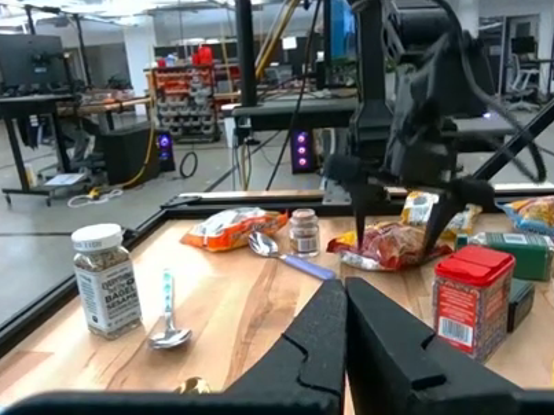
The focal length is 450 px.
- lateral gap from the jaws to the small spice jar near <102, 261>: left 20.3 cm
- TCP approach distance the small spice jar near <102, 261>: 29.0 cm
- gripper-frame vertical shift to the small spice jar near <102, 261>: down 13.0 cm
